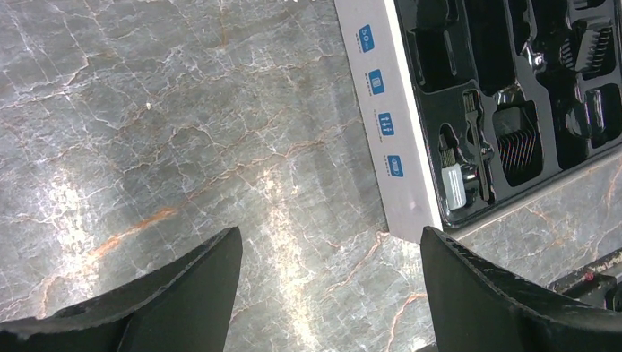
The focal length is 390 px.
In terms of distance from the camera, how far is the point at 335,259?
11.40 inches

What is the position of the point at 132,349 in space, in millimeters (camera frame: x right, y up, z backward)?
(-31, -31, -69)

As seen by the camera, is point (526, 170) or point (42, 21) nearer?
point (42, 21)

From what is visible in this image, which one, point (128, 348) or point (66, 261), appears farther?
point (66, 261)

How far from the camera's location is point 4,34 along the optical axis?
0.684 feet

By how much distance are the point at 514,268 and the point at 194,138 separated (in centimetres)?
32.4

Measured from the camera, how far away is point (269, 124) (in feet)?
0.872

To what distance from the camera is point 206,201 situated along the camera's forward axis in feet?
0.823

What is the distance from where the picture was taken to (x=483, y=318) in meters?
0.085

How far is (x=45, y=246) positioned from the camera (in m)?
0.217

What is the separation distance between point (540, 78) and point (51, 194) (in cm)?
35.5

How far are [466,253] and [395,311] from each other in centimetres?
22.3

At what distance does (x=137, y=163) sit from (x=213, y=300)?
0.485ft

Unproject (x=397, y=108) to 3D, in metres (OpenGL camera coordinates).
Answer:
(0.055, 0.043, -0.246)

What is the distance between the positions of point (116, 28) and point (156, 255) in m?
0.133

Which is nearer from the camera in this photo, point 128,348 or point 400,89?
point 128,348

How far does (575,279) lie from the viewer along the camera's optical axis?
1.380 ft

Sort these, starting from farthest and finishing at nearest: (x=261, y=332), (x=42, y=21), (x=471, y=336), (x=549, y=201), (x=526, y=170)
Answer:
(x=549, y=201) > (x=526, y=170) > (x=261, y=332) > (x=42, y=21) > (x=471, y=336)

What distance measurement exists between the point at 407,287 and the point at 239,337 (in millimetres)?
142

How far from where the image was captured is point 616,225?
445 millimetres

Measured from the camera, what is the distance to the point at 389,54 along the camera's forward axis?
23.6cm

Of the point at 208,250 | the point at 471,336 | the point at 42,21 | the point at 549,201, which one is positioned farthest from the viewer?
the point at 549,201

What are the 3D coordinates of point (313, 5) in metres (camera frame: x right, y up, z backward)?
(0.002, 0.120, -0.276)
